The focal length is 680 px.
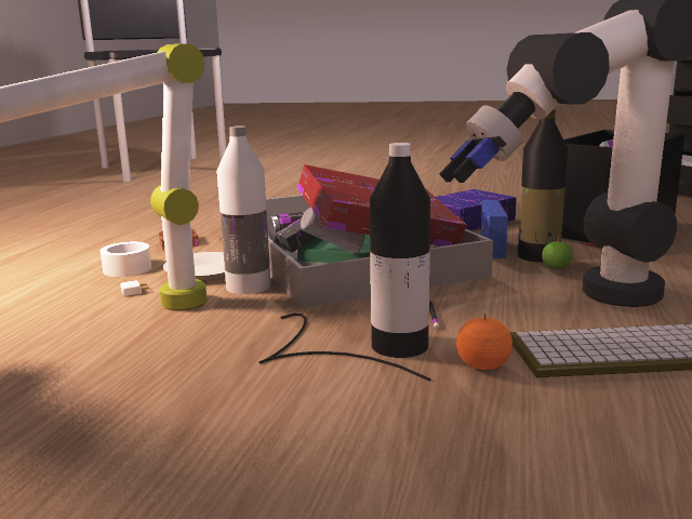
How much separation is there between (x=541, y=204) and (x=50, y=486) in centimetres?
105.2

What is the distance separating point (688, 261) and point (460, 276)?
0.497 meters

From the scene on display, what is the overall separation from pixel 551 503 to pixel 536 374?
27.5 cm

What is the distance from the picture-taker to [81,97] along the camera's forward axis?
41.13 inches

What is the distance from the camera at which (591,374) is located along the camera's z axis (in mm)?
949

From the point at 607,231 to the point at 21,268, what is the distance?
120.9 centimetres

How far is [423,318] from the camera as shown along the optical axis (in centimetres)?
101.1

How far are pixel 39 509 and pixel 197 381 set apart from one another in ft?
0.977

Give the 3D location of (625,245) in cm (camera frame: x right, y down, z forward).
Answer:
(47.3, -2.3, 116.1)

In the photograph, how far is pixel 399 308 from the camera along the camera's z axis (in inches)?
39.00

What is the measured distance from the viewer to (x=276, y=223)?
158.8 cm

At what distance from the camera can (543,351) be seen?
3.253 ft

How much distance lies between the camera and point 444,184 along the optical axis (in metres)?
2.274

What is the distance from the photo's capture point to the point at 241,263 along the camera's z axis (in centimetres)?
127.6

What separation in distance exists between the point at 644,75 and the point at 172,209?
0.809 meters

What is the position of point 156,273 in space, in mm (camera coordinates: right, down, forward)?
(-403, 29, 1432)

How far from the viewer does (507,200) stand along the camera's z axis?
1757 mm

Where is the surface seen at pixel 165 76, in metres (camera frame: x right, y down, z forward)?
(-0.298, -0.303, 1.117)
